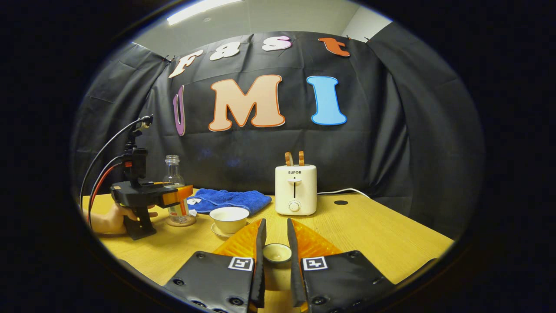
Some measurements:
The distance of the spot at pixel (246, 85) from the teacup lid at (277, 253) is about 745 millimeters.
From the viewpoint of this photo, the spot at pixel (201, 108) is 627 millimeters away.
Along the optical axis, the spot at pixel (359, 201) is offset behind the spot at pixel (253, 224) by 346 millimeters.
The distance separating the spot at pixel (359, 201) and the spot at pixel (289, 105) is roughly 568 millimeters.
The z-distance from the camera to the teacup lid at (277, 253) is 96 millimeters.
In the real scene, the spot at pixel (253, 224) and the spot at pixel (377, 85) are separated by 872 millimeters, point to point.
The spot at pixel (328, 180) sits 602 millimeters from the camera.
